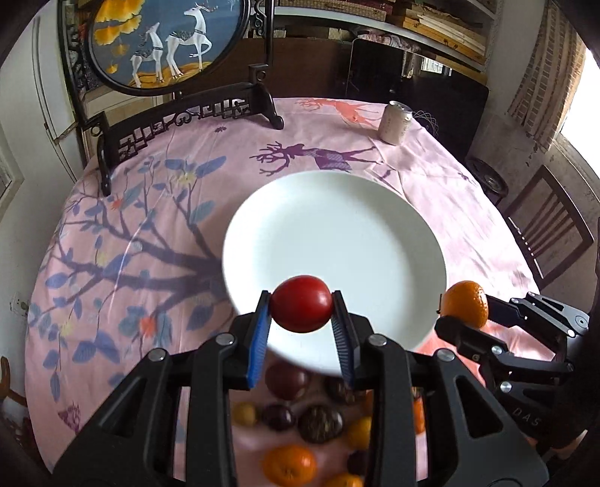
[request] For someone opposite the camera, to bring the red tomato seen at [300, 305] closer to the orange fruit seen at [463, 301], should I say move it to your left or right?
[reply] Left
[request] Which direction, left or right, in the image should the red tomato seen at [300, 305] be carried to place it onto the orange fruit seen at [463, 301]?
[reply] Right
